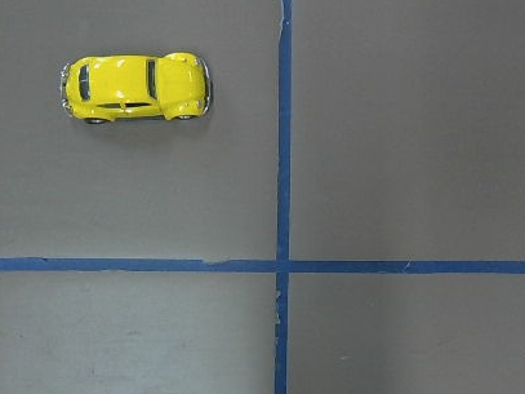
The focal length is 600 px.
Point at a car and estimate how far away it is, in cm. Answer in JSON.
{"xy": [103, 88], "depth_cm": 43.9}
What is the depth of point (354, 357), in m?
0.488
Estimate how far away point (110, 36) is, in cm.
47.2
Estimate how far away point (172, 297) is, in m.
0.482
